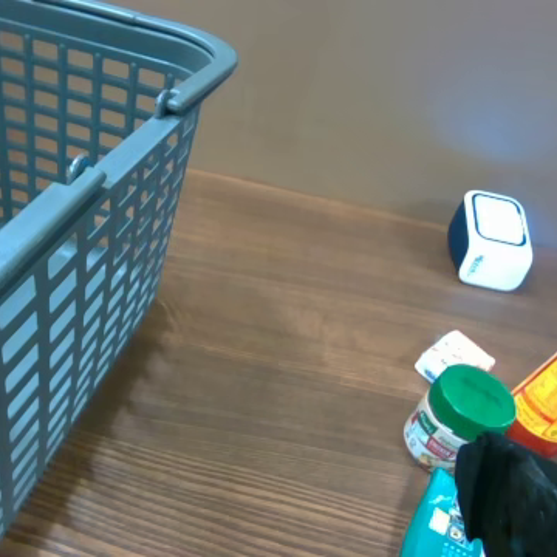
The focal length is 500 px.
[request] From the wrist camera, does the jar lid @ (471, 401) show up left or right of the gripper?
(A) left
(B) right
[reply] B
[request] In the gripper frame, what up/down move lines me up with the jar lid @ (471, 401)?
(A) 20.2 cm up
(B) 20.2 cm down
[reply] B
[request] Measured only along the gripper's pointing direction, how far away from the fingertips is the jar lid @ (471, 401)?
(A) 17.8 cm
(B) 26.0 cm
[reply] B
